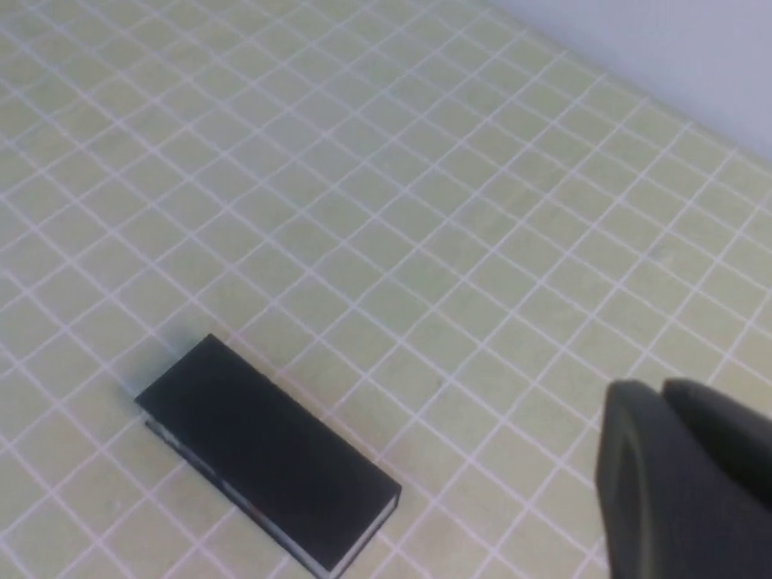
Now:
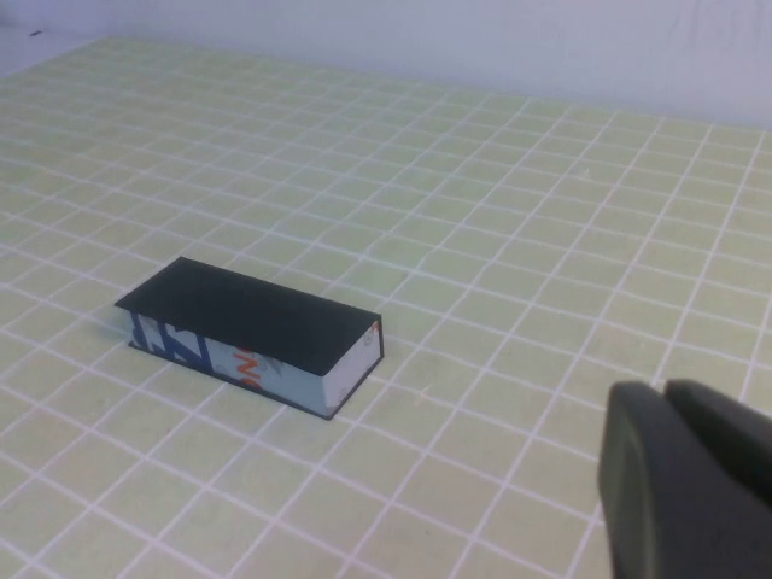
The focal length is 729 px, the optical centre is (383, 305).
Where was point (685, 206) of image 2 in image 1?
[759, 347]
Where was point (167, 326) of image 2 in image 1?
[183, 450]
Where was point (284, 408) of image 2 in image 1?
[287, 557]
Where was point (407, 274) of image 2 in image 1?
[442, 379]
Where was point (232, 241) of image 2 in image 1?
[269, 278]
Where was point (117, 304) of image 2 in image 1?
[136, 399]
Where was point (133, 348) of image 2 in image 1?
[149, 428]
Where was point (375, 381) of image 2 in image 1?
[383, 542]
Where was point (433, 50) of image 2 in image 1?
[542, 23]
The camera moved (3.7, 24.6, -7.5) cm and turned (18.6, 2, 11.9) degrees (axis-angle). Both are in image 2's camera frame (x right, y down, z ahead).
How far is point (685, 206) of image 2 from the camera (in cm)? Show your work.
Same point in image 1: (759, 347)
Lens distortion: small
Without the rotation = (759, 347) rotated by (-18.6, -2, -11.9) degrees = (773, 511)
Disparity in y = 511 - 206 = 305 px
Pixels from centre = 511 - 305 = 206 px
Depth = (focal length · move down - pixels from centre · move ahead) / disparity = (729 · 24.6 - 206 · (-7.5)) / 305 = (17933.4 - (-1545)) / 305 = 19478.4 / 305 = 63.9 cm
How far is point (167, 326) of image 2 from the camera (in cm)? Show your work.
Same point in image 1: (183, 450)
Lens distortion: small
Without the rotation = (183, 450) rotated by (-18.6, -2, -11.9) degrees = (191, 775)
Disparity in y = 775 - 326 = 449 px
Pixels from centre = 775 - 305 = 470 px
Depth = (focal length · move down - pixels from centre · move ahead) / disparity = (729 · 24.6 - 470 · (-7.5)) / 449 = (17933.4 - (-3525)) / 449 = 21458.4 / 449 = 47.8 cm
